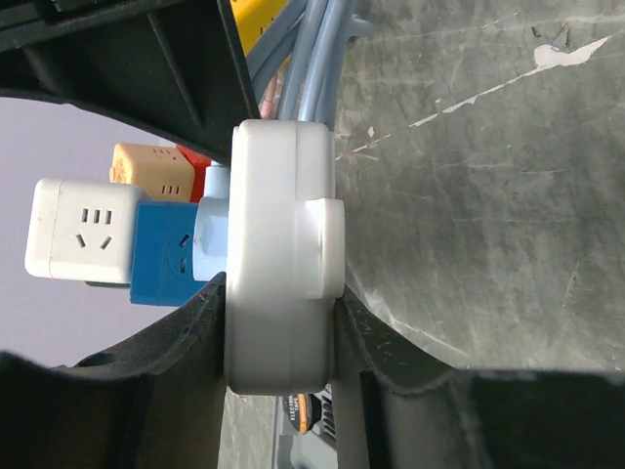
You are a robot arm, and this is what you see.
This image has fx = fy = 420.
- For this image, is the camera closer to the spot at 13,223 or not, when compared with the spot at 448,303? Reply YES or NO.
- NO
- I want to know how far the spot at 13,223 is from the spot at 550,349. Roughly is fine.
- It comes to 621 millimetres.
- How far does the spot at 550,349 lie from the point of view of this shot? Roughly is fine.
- Estimated at 198 millimetres.
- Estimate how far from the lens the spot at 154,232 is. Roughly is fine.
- Around 231 millimetres.
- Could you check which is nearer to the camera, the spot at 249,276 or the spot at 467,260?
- The spot at 249,276.
